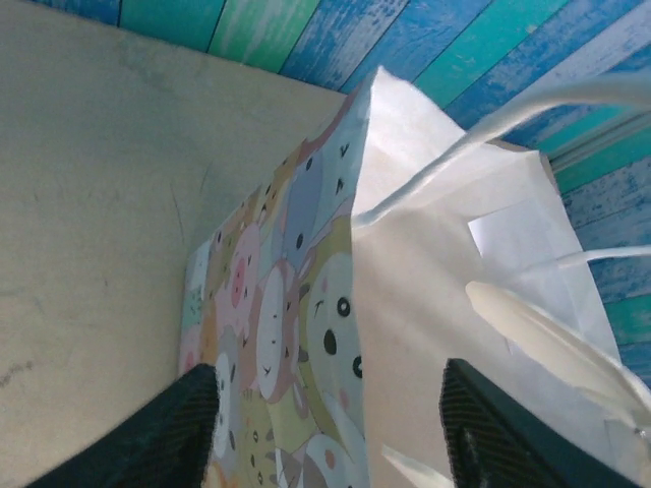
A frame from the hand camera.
* **viewer distance to the spot at pixel column 56, row 214:** 32.1 cm.
* **the spot at pixel column 91, row 164 / the spot at pixel column 316, row 444 distance:** 34.5 cm.
* **further back: the spot at pixel column 489, row 468 or the spot at pixel column 69, row 287:** The spot at pixel column 69, row 287.
* **the spot at pixel column 630, row 313 minus the spot at pixel column 441, row 57 depth:** 18.9 cm.
* **sensor-to-spot at pixel column 91, row 164 distance:** 34.7 cm.
* **the spot at pixel column 316, row 444 depth value:** 9.9 cm.
* **est. distance the spot at pixel column 69, row 287 to the spot at pixel column 441, row 57:** 51.8 cm.
